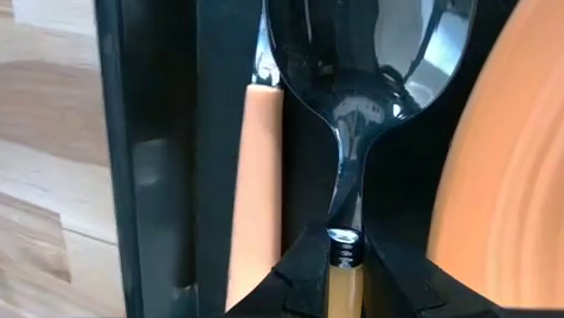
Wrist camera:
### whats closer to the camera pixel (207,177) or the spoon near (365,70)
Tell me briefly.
The spoon near (365,70) is closer.

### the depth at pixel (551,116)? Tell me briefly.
Roughly 79 mm.

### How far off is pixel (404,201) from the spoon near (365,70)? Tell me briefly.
I'd say 46 mm.

